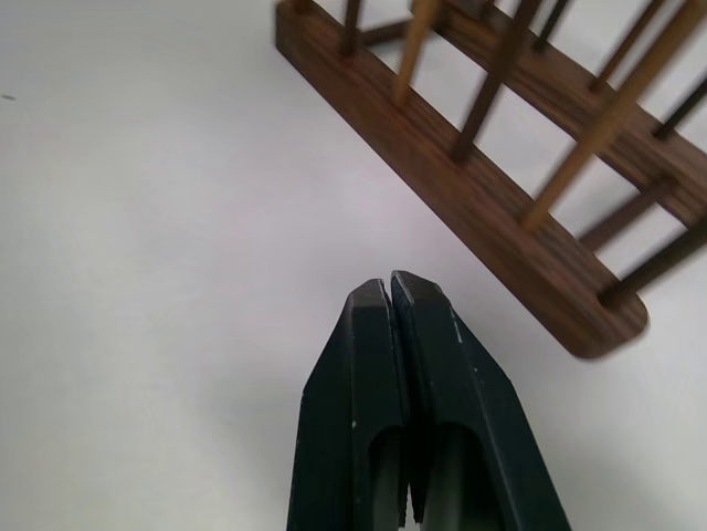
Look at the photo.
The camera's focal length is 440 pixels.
Taking depth into account, the spot at pixel x=130, y=306 and the spot at pixel x=465, y=288 are 12 cm apart.
Of the spot at pixel x=391, y=347 and the spot at pixel x=130, y=306, the one with the larger depth is the spot at pixel x=130, y=306.
The estimated depth of the spot at pixel x=231, y=483 from the camera is 12 cm.
Measured from the camera, the spot at pixel x=465, y=288 is 17 cm away.
In camera coordinates, the spot at pixel x=573, y=113 has a depth of 22 cm.
In camera coordinates, the spot at pixel x=356, y=148 has a depth of 20 cm.
The distance between the camera and the spot at pixel x=366, y=65 comes out to 20 cm.
